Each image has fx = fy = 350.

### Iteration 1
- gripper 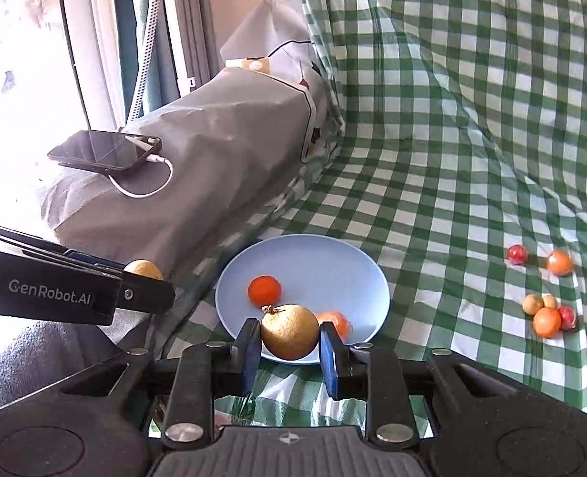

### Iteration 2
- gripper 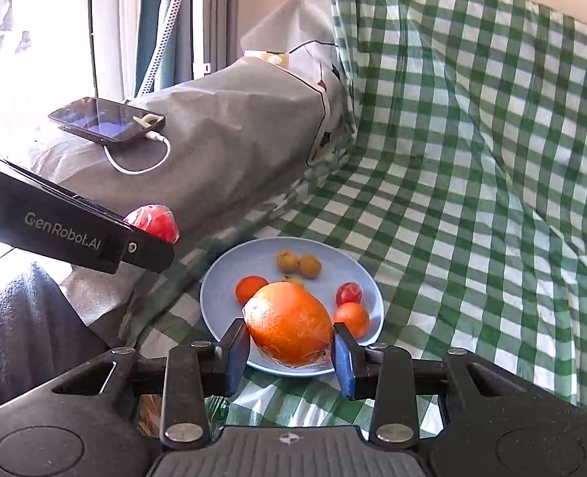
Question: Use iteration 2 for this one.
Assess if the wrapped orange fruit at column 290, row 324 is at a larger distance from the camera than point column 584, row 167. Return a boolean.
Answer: False

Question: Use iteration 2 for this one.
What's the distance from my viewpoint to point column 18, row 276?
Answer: 276 millimeters

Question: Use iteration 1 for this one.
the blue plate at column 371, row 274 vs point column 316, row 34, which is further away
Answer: Point column 316, row 34

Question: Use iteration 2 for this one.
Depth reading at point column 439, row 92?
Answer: 619 millimeters

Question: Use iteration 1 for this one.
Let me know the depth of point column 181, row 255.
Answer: 408 millimeters

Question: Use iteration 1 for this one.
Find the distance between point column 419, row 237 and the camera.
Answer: 511 millimeters

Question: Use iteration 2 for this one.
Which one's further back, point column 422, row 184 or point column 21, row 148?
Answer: Point column 422, row 184

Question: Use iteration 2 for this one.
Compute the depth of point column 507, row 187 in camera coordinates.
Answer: 552 millimeters

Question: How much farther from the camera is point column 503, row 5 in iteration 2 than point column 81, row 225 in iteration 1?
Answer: 186 millimeters

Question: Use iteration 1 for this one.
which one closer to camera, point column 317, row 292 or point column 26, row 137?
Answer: Point column 317, row 292

